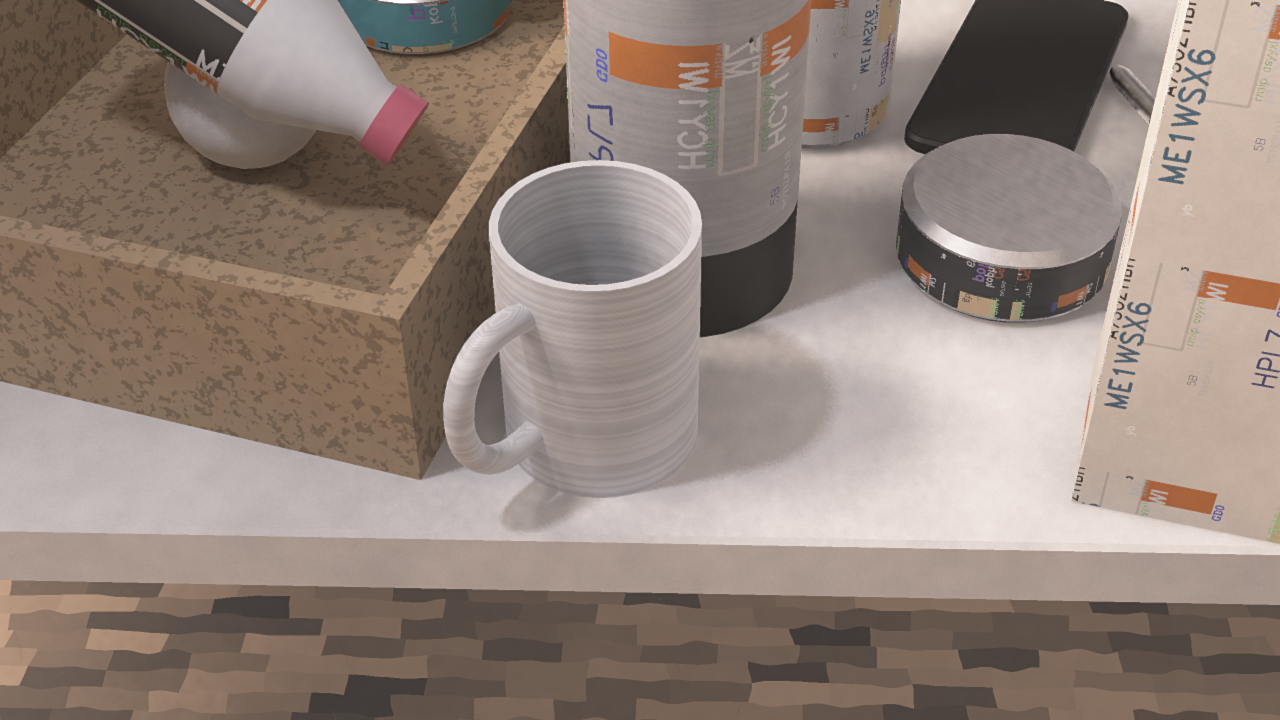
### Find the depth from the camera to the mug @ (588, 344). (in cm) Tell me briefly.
55 centimeters.

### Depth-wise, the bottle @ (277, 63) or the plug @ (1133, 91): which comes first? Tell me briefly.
The nearer one is the bottle.

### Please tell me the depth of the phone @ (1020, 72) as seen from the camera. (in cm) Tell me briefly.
About 78 centimeters from the camera.

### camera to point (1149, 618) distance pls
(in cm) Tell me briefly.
I'd estimate 166 centimeters.

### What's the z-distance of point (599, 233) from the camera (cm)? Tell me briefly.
That's 60 centimeters.

